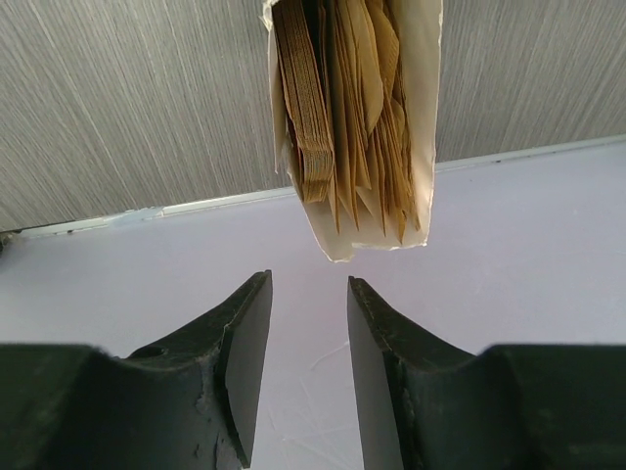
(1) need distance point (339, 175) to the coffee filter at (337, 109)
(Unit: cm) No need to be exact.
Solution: 3 centimeters
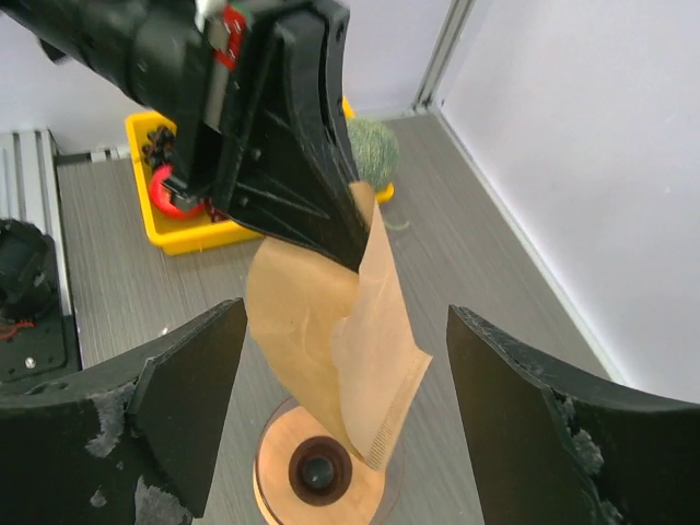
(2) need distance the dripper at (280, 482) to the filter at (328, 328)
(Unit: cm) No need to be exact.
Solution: 23 centimeters
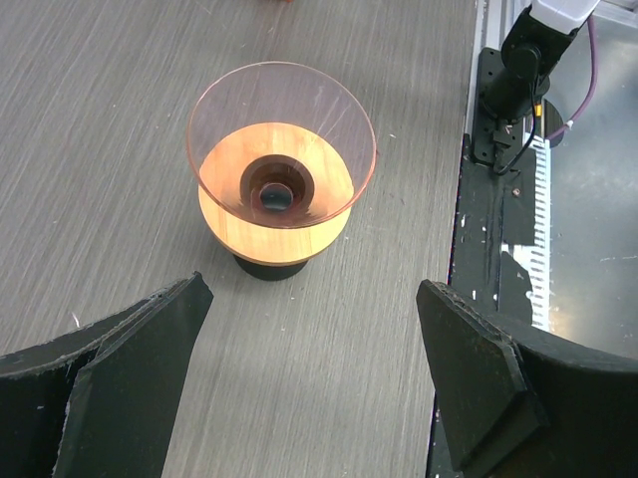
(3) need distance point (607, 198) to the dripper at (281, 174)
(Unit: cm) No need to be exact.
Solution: 48 centimeters
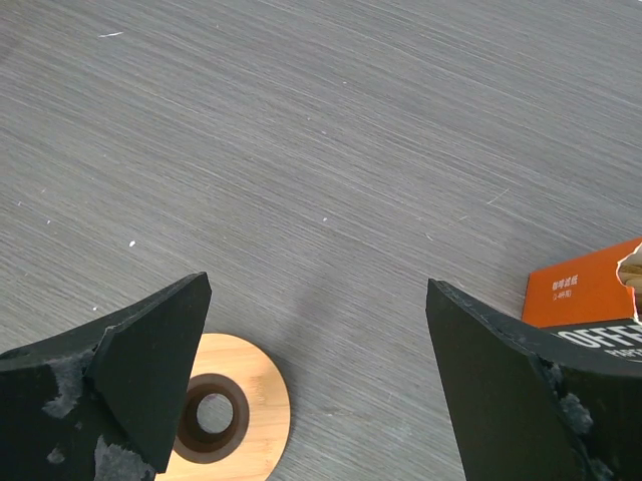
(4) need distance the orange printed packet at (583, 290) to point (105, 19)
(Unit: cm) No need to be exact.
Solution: 52 centimeters
